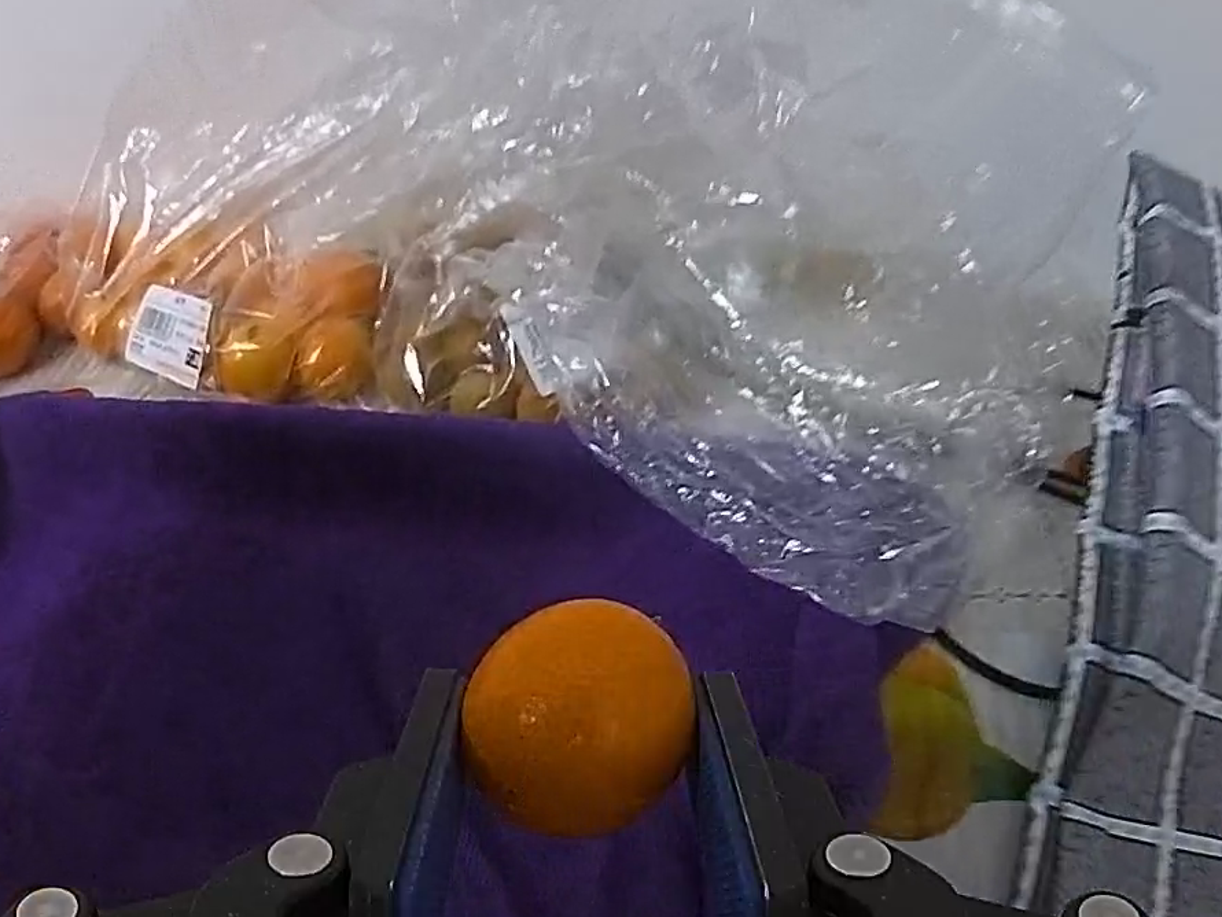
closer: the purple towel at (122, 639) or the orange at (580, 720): orange
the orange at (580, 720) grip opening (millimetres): 31
